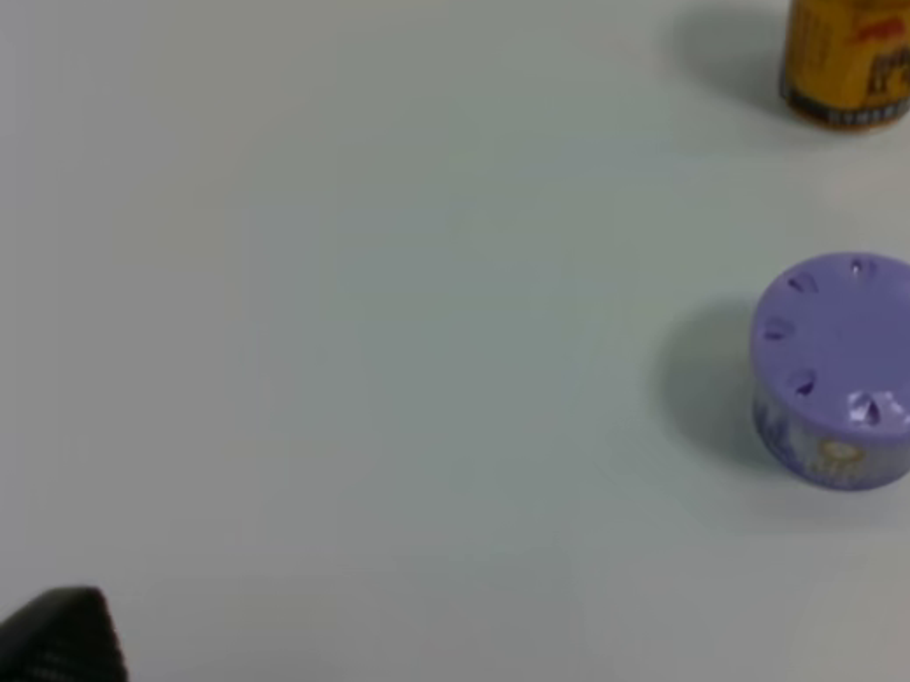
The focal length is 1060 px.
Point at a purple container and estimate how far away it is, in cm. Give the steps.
Position in the image: (863, 369)
Opposite edges: (864, 255), (864, 490)
Size in the image = 490 - 255 = 235 px
True size ≈ 8.6 cm
Depth = focal length · true size / size in the image = 1060 · 8.6 / 235 = 38.8 cm
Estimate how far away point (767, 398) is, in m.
0.378
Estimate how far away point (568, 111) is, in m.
0.527
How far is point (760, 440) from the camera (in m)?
0.410
